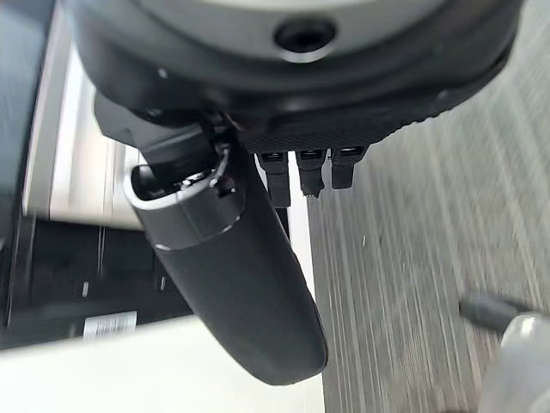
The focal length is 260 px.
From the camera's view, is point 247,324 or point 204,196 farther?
point 247,324

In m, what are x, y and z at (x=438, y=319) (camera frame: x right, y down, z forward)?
(0.346, 0.225, 0.550)

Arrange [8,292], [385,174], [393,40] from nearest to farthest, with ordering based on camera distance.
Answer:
[393,40] < [8,292] < [385,174]

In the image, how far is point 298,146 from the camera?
74mm

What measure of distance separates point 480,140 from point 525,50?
204 mm

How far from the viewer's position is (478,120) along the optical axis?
56.7 cm

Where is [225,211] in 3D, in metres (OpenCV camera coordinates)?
(-0.012, -0.001, 0.063)

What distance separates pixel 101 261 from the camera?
340mm

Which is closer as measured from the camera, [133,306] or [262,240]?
[262,240]

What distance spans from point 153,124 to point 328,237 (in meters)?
0.719

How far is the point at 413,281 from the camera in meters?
0.591

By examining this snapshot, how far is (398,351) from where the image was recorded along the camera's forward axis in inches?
23.11

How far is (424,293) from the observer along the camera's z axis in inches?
22.55

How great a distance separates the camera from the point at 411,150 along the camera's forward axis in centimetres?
64.5

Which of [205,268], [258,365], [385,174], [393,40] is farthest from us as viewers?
[385,174]

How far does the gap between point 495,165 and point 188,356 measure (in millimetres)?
684

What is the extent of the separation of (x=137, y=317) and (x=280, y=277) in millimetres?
359

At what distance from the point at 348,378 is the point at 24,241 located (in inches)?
27.42

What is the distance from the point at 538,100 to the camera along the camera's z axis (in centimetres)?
50.7

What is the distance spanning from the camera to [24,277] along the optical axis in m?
0.275

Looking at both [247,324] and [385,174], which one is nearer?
[247,324]

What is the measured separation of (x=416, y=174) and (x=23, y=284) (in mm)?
725

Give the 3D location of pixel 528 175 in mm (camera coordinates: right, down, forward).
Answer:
(488, -72, 499)
